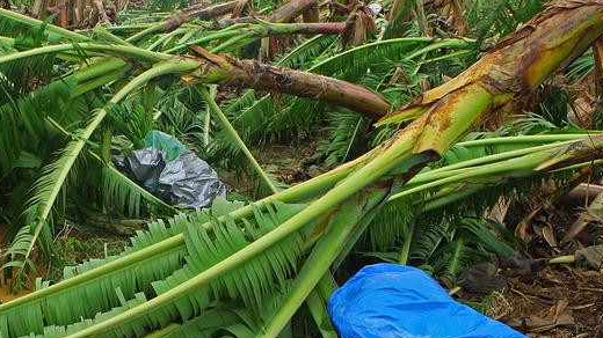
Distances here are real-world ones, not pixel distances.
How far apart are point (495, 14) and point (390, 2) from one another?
517 centimetres

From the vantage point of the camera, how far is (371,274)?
3.21 m

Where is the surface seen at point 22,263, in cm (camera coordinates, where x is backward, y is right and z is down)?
(-368, -129, 44)

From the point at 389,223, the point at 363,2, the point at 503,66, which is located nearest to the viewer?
the point at 503,66

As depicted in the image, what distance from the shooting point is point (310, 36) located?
7.96m

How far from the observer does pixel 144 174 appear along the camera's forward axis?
5.19m

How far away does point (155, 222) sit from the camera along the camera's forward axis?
2986 millimetres

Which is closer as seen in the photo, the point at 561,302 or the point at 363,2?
the point at 561,302

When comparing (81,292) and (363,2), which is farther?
(363,2)

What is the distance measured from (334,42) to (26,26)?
3.35m

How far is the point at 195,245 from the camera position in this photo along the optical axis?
2842 millimetres

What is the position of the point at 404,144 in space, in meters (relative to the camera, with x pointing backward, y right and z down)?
(-2.86, 0.32, -0.08)

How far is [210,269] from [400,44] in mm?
3824

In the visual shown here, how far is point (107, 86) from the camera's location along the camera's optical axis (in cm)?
473

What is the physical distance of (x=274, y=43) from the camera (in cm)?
929

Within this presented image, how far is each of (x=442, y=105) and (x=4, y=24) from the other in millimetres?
2932

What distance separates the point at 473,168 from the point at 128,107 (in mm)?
1897

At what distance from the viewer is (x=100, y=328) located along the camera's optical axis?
272cm

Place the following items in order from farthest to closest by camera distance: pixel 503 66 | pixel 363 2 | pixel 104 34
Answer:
pixel 363 2 > pixel 104 34 > pixel 503 66

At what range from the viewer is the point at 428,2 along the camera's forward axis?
29.4ft

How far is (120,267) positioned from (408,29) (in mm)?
5628

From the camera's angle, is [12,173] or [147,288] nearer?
[147,288]

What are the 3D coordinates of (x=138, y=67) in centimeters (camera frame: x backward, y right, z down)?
(-478, -95, -59)
